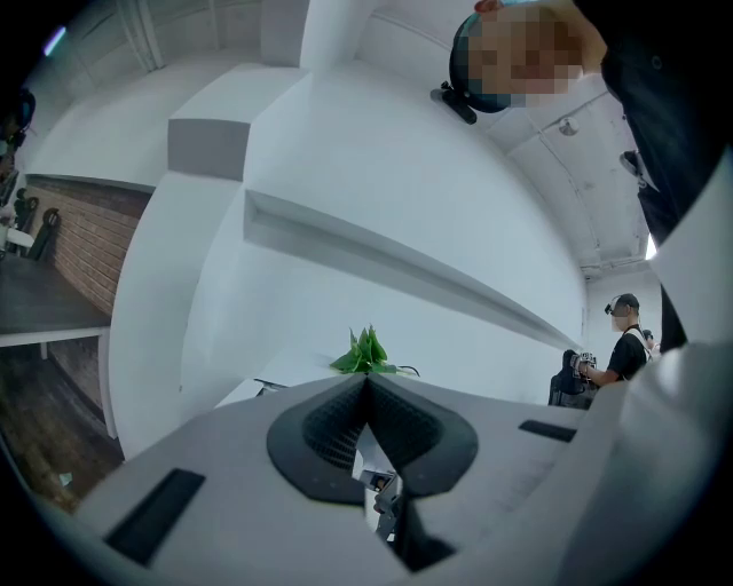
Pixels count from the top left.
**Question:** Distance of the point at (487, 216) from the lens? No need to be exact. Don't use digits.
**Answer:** Eighty-seven centimetres.

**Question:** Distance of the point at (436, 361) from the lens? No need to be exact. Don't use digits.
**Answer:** Eighty-six centimetres.

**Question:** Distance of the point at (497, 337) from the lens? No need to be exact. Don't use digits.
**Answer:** One hundred four centimetres.

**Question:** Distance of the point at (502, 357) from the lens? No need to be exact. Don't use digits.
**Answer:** One hundred four centimetres.

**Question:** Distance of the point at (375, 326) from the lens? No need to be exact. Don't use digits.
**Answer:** Seventy-seven centimetres.

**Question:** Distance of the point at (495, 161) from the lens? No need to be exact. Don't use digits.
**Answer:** One hundred eight centimetres.

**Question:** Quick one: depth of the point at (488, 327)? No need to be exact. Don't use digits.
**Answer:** One hundred one centimetres.

